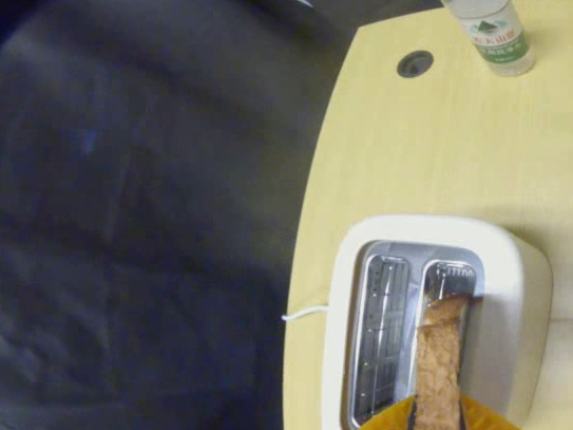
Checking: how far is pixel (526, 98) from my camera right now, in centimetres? Roughly 30.1 centimetres.
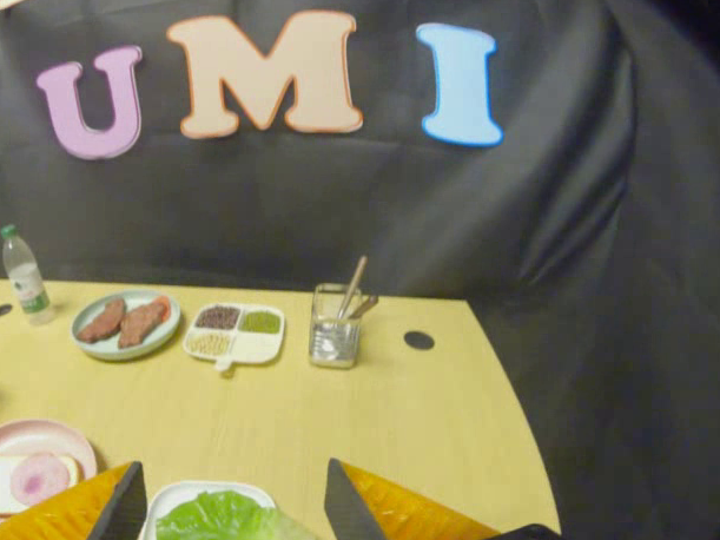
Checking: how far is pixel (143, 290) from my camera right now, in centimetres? Roughly 69.3 centimetres.
